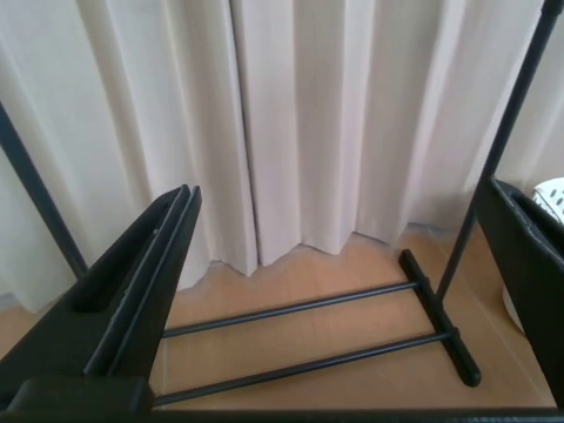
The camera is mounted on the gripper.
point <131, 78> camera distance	68.8 centimetres
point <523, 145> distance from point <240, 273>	87.3 centimetres
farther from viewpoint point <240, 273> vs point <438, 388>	Point <240, 273>
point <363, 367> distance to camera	90.7 centimetres
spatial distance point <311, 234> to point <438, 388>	50.2 centimetres
